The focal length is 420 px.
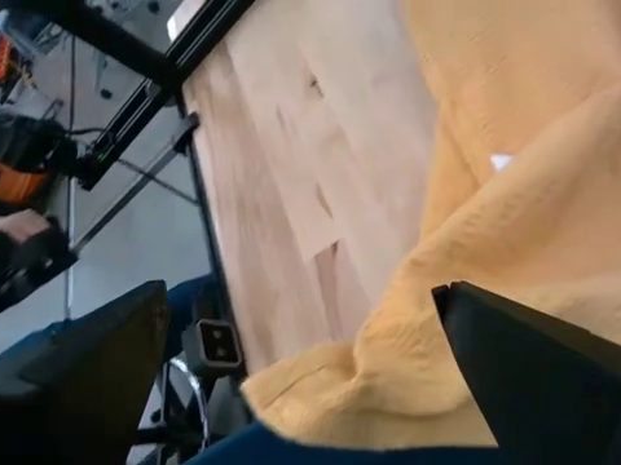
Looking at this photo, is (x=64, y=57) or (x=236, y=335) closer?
(x=236, y=335)

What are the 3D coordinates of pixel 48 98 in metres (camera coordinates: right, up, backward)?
(-2.233, 1.143, -3.338)

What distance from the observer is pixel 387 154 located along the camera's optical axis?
366 mm

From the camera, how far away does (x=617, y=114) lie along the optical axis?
0.844 feet

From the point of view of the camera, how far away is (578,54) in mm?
293

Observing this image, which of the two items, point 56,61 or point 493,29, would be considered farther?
point 56,61

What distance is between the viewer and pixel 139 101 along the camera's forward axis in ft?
2.160

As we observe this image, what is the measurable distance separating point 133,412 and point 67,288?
2.670 meters

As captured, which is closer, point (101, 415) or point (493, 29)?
point (101, 415)

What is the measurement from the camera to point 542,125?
0.965ft

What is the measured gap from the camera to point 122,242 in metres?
2.086

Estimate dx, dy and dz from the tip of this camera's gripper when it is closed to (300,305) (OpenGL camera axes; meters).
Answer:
(-0.009, -0.048, -0.268)

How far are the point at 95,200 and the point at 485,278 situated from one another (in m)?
2.587

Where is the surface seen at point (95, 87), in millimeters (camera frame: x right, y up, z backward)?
(-1585, 1072, -2920)

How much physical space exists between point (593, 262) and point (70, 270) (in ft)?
8.761

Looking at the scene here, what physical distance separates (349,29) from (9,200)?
3056 millimetres

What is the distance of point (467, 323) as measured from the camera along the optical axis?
0.099 metres

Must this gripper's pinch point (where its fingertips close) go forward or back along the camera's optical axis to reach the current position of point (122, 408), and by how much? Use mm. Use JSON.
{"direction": "back", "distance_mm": 35}

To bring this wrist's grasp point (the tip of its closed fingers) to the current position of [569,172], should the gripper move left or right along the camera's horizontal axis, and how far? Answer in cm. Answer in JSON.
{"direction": "right", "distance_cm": 14.8}

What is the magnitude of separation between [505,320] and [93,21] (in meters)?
0.617

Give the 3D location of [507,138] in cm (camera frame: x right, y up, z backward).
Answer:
(13.7, 6.6, -30.7)

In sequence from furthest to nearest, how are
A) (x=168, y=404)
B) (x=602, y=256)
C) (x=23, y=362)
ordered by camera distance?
(x=168, y=404) > (x=602, y=256) > (x=23, y=362)

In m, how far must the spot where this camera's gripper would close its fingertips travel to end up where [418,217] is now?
0.239

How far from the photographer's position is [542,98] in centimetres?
30.0

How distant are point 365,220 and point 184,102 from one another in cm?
38.6

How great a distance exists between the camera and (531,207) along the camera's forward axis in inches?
10.08

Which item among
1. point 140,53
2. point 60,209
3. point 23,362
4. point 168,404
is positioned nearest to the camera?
point 23,362
